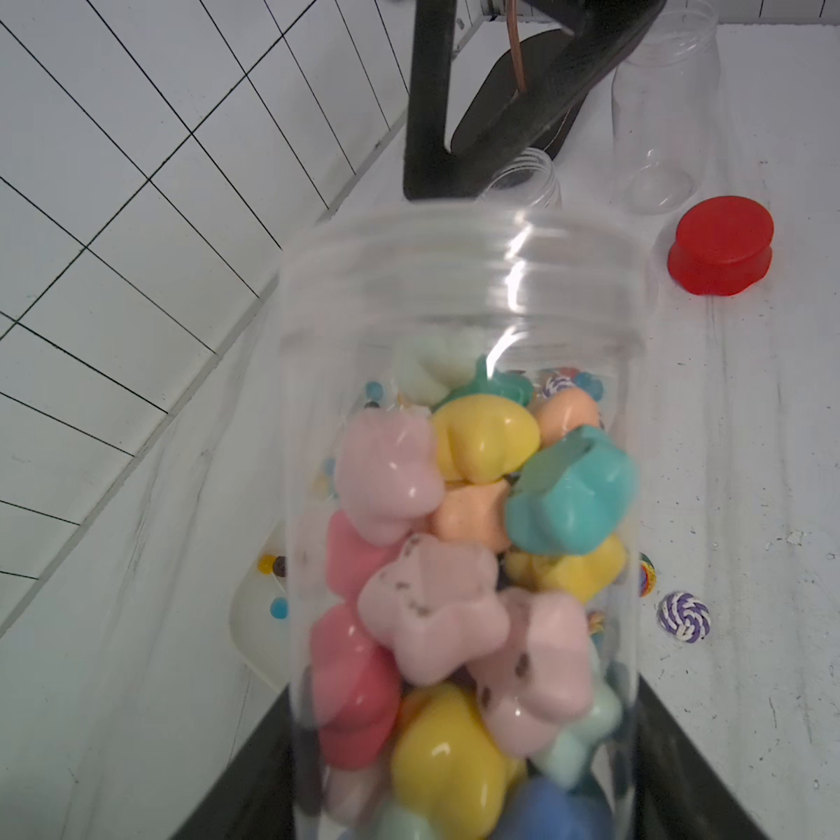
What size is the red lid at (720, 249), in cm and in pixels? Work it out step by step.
Real size: about 6.8 cm
Edges: (719, 295), (722, 197)
Size in the image = sqrt((722 - 719)^2 + (295 - 197)^2) = 98 px
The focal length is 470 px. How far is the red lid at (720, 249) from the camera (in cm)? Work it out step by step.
Depth = focal length * real size / size in the image = 470 * 6.8 / 98 = 32.6 cm
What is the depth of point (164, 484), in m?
0.424
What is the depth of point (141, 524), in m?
0.413
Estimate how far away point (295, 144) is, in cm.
51.3
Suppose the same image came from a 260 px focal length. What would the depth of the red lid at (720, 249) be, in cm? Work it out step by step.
Depth = focal length * real size / size in the image = 260 * 6.8 / 98 = 18.0 cm
